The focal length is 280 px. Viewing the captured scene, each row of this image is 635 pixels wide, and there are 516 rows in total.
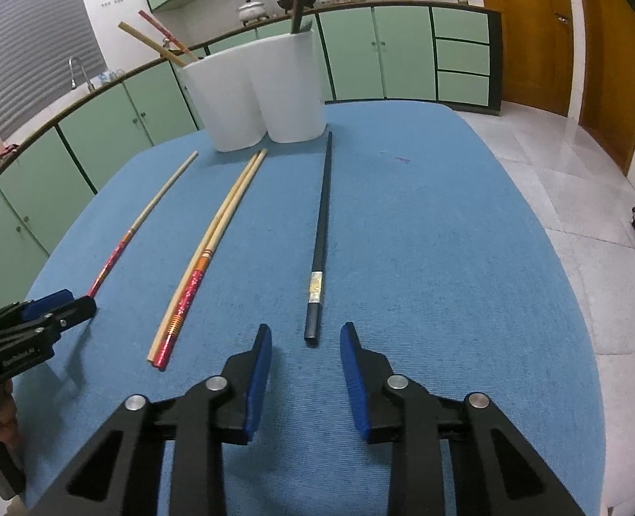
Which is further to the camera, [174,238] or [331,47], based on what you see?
[331,47]

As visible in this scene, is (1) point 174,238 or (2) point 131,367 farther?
(1) point 174,238

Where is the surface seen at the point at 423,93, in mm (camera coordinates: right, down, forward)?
(732, -1112, 1525)

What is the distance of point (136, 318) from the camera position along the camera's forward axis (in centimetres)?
15.8

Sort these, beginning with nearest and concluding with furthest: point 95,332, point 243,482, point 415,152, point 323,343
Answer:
point 243,482 → point 323,343 → point 95,332 → point 415,152

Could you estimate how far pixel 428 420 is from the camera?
0.059 meters

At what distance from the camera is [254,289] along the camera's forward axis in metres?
0.158

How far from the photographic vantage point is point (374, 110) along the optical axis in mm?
322

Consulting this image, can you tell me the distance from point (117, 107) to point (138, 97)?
0.174 meters

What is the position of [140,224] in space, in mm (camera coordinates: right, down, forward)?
(-184, -36, 242)

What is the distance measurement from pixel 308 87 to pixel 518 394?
296 millimetres

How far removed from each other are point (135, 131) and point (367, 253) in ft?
5.607

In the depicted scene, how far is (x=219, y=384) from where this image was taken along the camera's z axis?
0.238 ft

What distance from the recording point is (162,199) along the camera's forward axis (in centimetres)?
26.5

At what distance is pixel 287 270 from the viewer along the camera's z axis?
0.536ft

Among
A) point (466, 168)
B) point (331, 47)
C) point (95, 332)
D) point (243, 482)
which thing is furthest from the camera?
point (331, 47)

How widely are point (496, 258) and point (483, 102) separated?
193.9 centimetres

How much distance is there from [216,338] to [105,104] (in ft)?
5.414

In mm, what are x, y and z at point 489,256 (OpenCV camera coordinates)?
(104, -1, 142)

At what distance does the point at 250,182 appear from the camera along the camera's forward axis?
24.4 centimetres

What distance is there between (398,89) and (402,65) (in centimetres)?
18.8

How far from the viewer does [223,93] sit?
243 millimetres

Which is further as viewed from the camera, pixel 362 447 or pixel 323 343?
pixel 323 343
